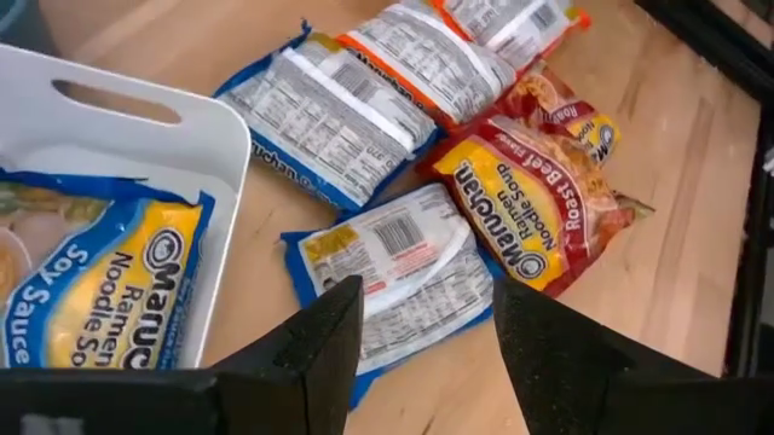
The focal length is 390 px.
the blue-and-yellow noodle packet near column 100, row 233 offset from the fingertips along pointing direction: 9.4 centimetres
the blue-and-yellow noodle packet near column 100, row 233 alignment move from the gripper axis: Left by 16.4 centimetres, down by 2.1 centimetres
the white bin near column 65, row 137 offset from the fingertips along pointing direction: 12.3 centimetres
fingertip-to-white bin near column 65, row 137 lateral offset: Left by 19.3 centimetres
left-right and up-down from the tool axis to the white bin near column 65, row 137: Left by 19.3 centimetres, up by 2.6 centimetres
